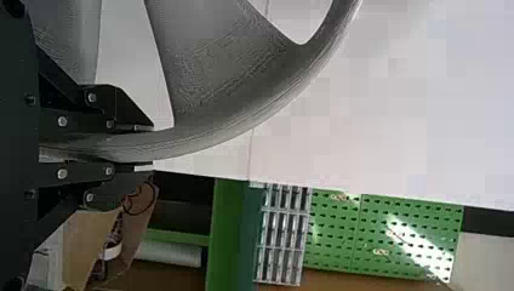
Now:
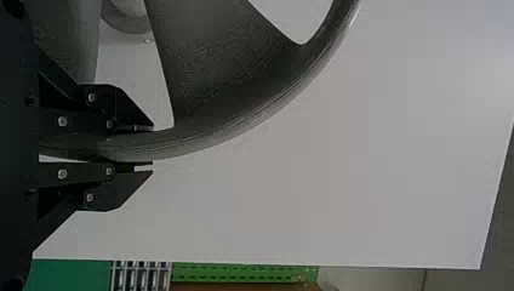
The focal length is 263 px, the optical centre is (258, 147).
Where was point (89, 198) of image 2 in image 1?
on the gripper
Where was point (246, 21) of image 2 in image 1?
moved
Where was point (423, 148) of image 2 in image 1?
out of view
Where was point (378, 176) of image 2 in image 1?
out of view
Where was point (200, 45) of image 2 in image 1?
moved
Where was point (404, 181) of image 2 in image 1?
out of view
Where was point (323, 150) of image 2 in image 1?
out of view
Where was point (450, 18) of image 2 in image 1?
out of view
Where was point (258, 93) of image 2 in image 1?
moved
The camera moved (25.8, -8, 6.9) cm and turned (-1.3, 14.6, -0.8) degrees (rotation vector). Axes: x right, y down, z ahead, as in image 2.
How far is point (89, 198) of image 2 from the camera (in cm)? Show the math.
Same point in image 1: it moves with the camera, so can't triangulate
Estimated depth ~ 11.1 cm
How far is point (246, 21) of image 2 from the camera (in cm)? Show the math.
Same point in image 1: it moved, so can't triangulate
Estimated depth ~ 14.6 cm
